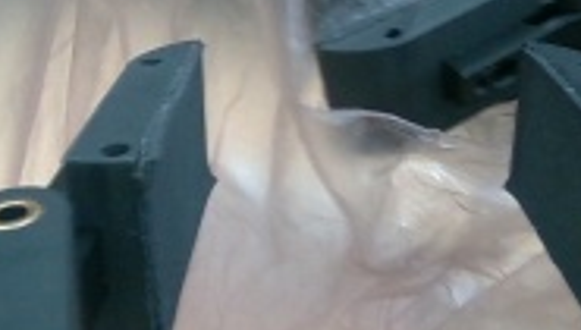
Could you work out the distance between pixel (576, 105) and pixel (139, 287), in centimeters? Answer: around 6.1 cm
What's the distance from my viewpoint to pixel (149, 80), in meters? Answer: around 0.096 m
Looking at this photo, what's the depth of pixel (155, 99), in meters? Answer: around 0.090 m
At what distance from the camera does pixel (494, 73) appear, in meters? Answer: around 0.135 m
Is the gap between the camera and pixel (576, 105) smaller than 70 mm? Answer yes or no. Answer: no
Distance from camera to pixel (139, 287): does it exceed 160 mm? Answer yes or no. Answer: no
